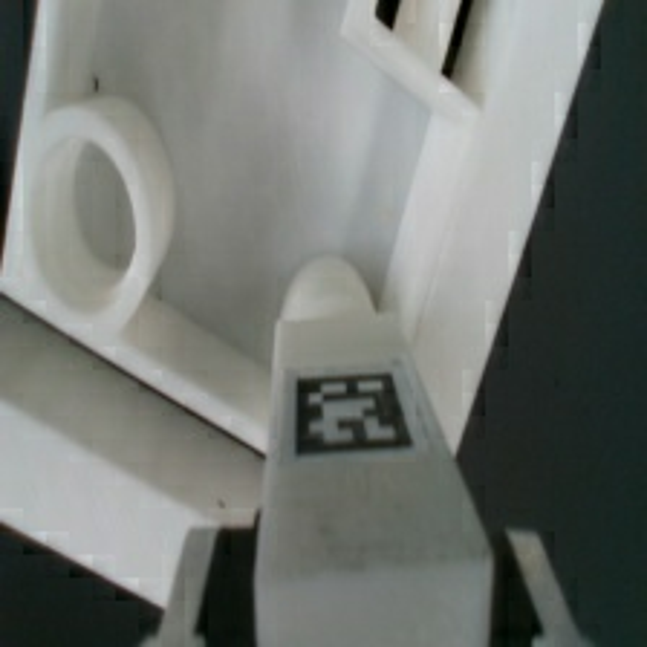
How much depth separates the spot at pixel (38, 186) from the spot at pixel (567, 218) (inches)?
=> ~1.5 inches.
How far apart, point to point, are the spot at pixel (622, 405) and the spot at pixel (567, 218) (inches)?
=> ~1.9 inches.
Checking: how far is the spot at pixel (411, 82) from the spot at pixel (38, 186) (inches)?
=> ~3.7 inches.
